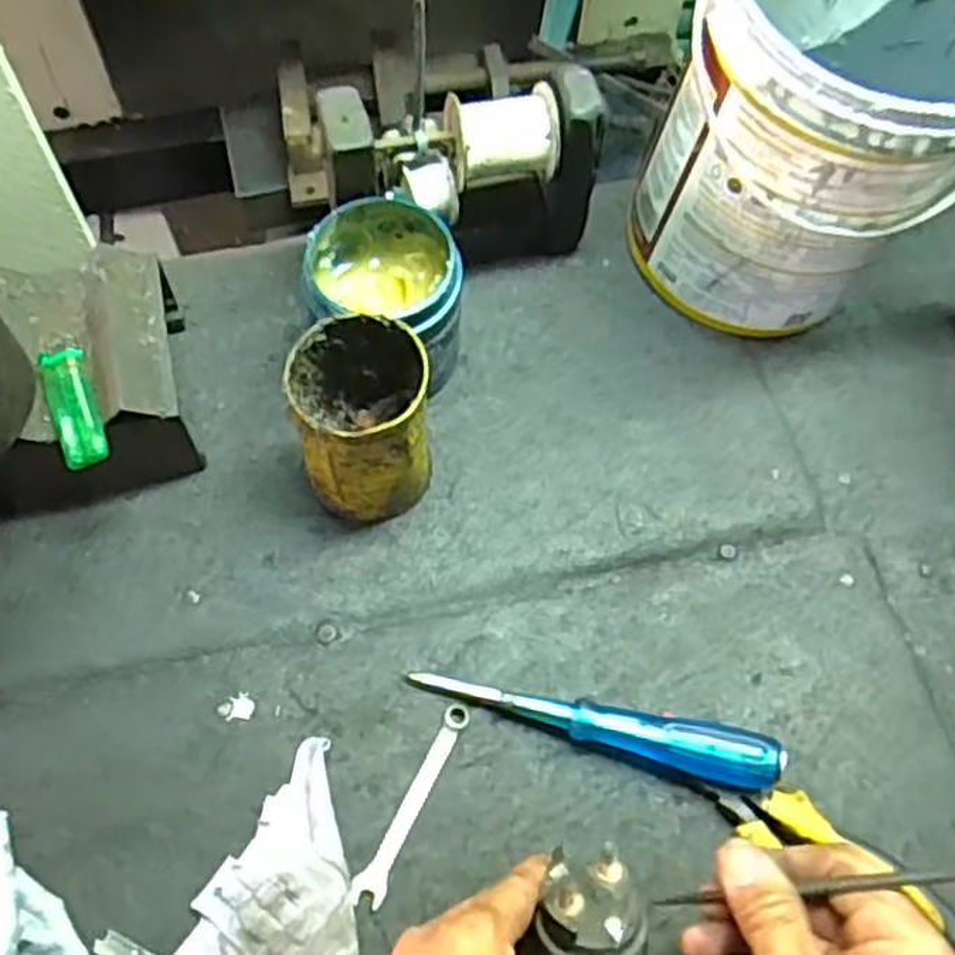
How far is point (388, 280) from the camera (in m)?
0.519
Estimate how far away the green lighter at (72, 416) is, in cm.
50.0
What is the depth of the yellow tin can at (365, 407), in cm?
52.0
